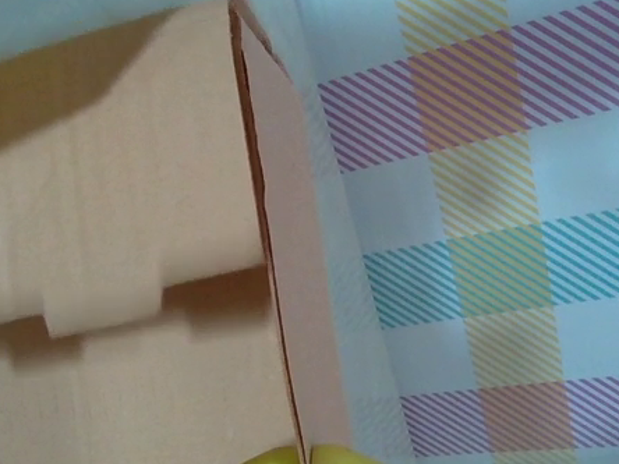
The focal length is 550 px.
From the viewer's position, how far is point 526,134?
498 mm

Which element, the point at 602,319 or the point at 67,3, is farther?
the point at 602,319

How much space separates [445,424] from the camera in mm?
614

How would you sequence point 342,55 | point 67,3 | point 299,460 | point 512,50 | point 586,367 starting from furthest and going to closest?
point 586,367
point 342,55
point 512,50
point 67,3
point 299,460

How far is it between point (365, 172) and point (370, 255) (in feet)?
0.29

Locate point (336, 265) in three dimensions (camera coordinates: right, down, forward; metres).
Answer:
(0.023, 0.028, 0.457)

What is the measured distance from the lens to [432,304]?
1.869 feet

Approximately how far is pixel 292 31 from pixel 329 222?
0.518ft

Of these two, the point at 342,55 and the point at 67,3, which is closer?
the point at 67,3

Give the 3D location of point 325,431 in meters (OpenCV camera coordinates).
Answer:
(0.003, 0.035, 0.095)

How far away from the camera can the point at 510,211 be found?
1.713 ft

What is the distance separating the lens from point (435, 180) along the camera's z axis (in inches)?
20.84

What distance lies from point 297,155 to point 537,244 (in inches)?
18.53

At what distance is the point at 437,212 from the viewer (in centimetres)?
53.9

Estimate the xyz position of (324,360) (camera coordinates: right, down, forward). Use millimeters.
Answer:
(3, 25, 104)

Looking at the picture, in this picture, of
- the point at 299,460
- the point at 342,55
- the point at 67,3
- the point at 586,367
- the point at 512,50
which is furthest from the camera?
the point at 586,367

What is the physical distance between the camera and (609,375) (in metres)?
0.55

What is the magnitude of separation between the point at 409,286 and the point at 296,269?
0.49 metres

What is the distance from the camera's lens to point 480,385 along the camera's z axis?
1.928 feet

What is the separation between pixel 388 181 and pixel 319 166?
106 millimetres

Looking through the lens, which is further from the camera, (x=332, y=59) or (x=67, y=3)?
(x=332, y=59)

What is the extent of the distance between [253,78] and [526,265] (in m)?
0.50

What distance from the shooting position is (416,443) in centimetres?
63.2
